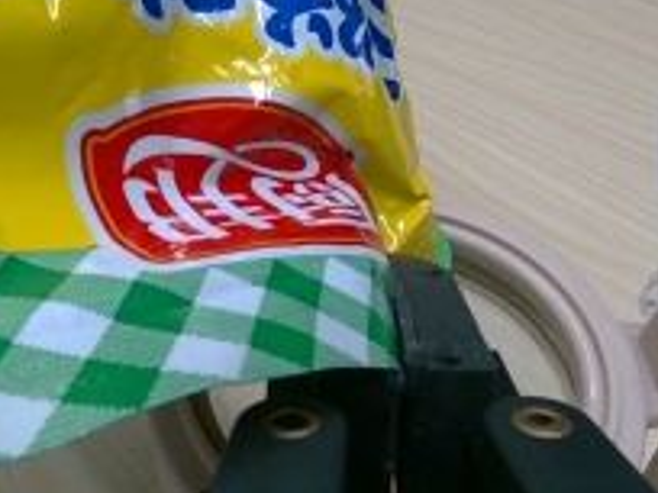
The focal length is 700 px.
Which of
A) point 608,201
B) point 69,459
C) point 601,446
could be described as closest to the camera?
point 601,446

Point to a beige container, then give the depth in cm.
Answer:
(604, 349), 11.6 cm

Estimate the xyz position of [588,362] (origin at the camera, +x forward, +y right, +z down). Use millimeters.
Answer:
(116, 43, 19)

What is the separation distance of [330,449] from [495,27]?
374 millimetres

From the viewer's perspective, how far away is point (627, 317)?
248 mm

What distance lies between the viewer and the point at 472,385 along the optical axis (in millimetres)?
75

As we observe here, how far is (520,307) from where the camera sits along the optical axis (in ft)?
0.426

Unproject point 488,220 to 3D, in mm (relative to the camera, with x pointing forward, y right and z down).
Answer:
(135, 30, -5)

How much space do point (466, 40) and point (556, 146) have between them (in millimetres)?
99

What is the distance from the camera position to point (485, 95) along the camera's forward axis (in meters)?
0.349

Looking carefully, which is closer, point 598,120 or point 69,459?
point 69,459

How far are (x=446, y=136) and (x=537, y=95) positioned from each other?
64 mm

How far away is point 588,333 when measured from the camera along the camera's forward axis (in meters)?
0.119

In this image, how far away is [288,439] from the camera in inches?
2.71

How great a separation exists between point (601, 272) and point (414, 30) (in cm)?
19.1

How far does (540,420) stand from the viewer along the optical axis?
0.238ft

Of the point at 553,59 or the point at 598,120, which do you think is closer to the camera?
the point at 598,120

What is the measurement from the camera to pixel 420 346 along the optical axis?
0.260 feet
